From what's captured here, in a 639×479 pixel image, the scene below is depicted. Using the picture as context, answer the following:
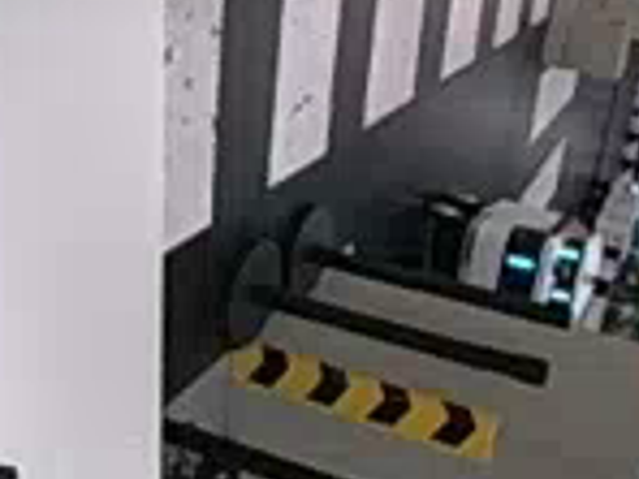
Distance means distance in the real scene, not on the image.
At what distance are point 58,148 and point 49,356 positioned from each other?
13.9cm

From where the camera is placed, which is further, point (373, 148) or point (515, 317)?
point (373, 148)

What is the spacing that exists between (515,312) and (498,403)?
31.7 centimetres

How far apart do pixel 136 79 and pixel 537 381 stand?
1.970 meters

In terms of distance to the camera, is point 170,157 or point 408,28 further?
point 408,28

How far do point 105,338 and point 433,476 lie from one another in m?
2.086

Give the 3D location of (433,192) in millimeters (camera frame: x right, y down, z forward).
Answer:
(565, -235, 4563)

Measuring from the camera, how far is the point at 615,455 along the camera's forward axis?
2485 millimetres

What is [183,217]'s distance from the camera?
2312mm

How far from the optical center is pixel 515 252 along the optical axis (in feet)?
13.590

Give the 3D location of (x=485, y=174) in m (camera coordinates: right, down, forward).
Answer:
(1.006, -0.392, 5.589)

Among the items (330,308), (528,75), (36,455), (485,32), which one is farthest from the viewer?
(528,75)

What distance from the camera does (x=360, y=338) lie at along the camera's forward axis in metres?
2.834

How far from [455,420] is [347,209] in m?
1.068

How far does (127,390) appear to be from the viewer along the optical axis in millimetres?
713

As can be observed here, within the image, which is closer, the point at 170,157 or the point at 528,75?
the point at 170,157

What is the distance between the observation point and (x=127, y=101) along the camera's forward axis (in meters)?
0.619

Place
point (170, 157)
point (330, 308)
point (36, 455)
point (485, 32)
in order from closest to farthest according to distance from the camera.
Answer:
point (36, 455) → point (170, 157) → point (330, 308) → point (485, 32)

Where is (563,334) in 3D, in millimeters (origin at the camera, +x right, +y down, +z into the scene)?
(812, 315, 3084)

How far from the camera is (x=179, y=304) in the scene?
2.395 metres

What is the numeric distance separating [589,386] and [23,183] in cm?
251.4

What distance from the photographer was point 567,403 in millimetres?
2698

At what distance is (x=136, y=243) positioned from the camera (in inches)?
26.52
